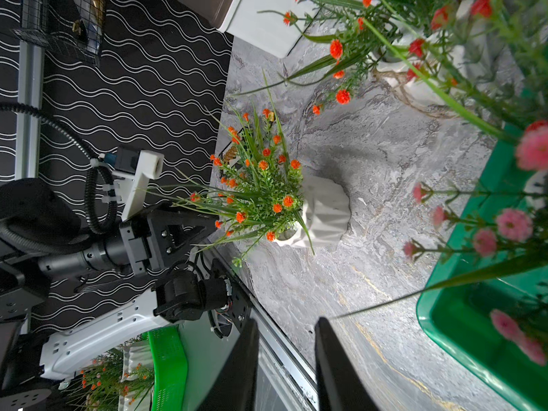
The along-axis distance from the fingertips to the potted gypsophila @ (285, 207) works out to 12.7 cm.
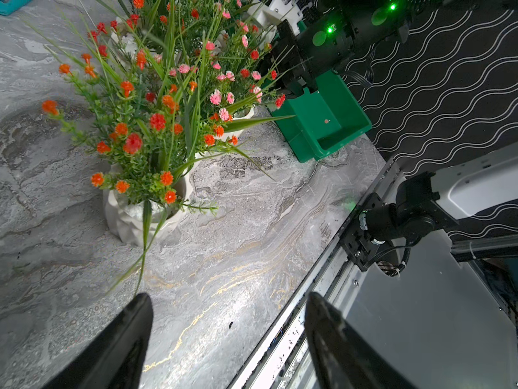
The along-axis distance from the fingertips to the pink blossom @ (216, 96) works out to 14.3 cm.
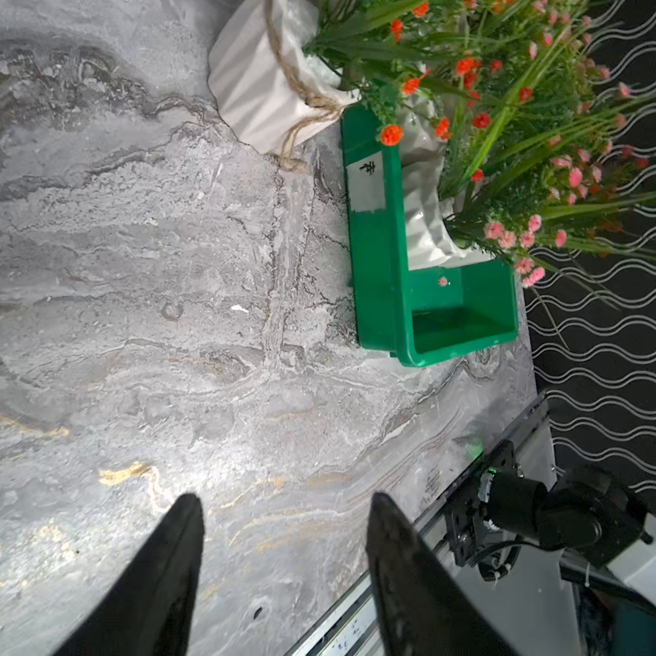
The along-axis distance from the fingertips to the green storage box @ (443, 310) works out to 34.3 cm.
